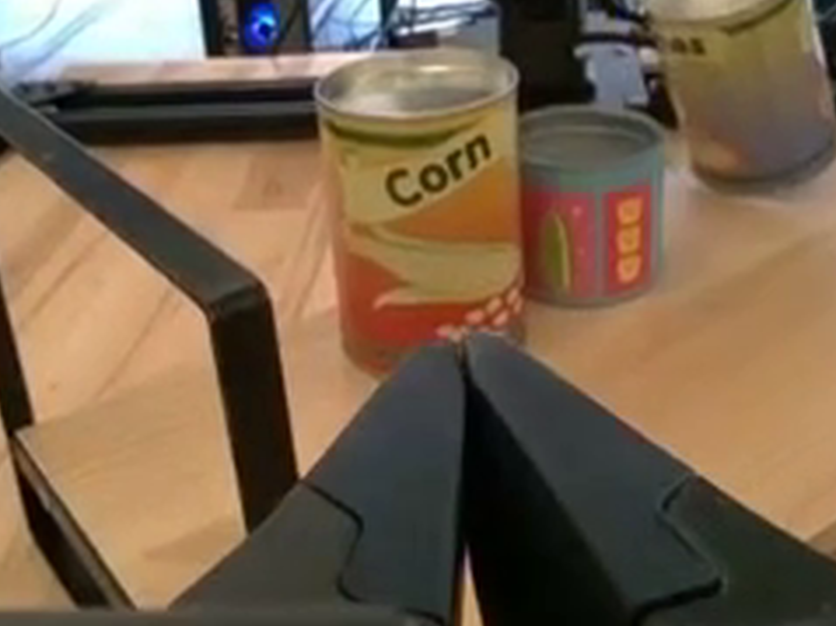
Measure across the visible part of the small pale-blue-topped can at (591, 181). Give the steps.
Real size ≈ 7.7 cm
Edge pixels: (591, 110), (591, 302)
Apparent size = 302 − 110 = 192 px
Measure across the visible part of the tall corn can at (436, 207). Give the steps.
Real size ≈ 6.2 cm
Edge pixels: (335, 218), (520, 199)
Apparent size = √((520 − 335)² + (218 − 199)²) = 186 px
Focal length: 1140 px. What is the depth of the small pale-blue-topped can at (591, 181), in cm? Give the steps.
Depth = focal length × real size ÷ apparent size = 1140 × 7.7 ÷ 192 = 45.7 cm
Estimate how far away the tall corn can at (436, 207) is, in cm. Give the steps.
Depth = focal length × real size ÷ apparent size = 1140 × 6.2 ÷ 186 = 38.0 cm
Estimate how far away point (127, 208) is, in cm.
21.0
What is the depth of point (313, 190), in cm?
65.9
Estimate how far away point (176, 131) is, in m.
0.75
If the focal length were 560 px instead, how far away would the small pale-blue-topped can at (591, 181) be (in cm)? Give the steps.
Depth = focal length × real size ÷ apparent size = 560 × 7.7 ÷ 192 = 22.5 cm
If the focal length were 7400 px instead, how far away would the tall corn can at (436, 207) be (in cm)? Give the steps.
Depth = focal length × real size ÷ apparent size = 7400 × 6.2 ÷ 186 = 246.7 cm
